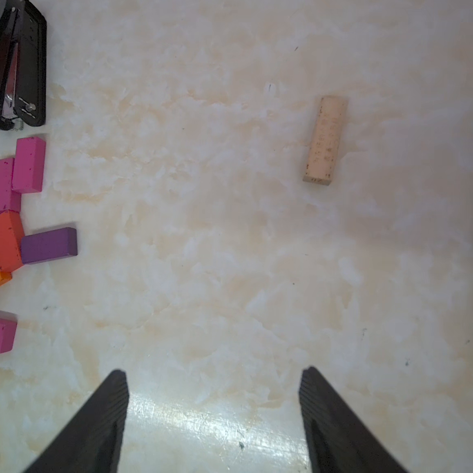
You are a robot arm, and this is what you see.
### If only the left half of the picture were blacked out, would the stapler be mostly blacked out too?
yes

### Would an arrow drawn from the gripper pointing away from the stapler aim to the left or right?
right

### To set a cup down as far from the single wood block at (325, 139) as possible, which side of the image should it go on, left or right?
left

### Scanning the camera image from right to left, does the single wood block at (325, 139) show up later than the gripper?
no

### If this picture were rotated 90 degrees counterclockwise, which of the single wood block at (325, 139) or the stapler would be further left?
the stapler

